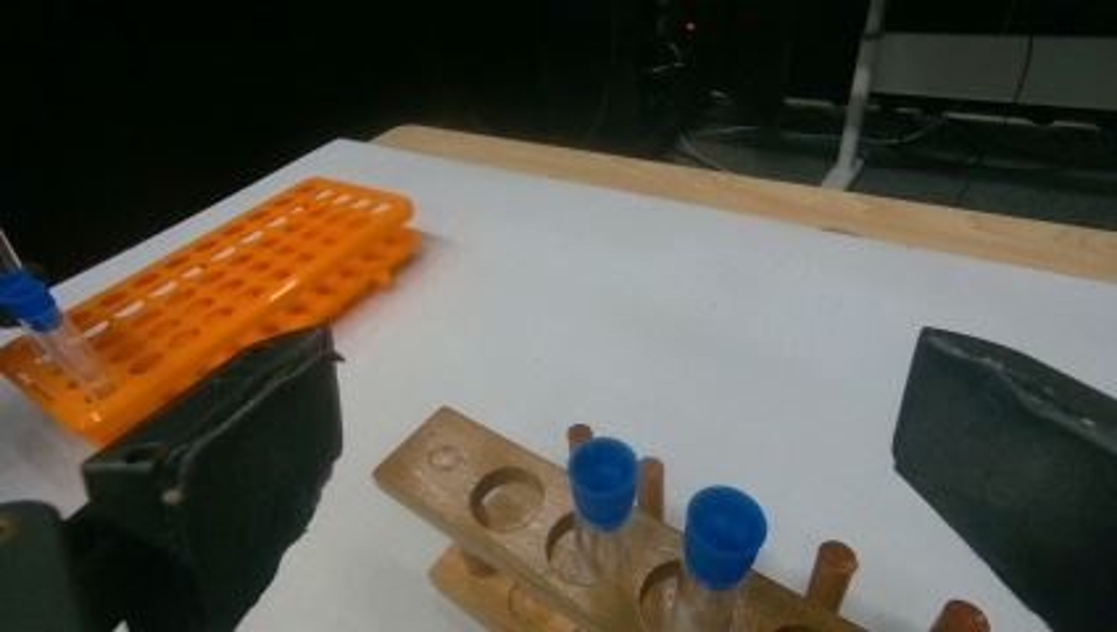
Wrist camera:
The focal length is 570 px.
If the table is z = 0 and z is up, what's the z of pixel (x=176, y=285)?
It's 47 mm up.

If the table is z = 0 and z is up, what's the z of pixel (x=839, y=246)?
Its height is 0 mm.

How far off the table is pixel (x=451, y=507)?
Its height is 86 mm.

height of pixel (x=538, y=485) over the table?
It's 82 mm up.

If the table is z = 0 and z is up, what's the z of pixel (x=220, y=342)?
Its height is 44 mm.

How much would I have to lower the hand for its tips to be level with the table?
I'd estimate 160 mm.

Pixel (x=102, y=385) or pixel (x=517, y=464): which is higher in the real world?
Pixel (x=517, y=464) is higher.

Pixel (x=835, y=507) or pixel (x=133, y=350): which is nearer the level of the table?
Pixel (x=835, y=507) is lower.

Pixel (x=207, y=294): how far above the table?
It's 48 mm up.

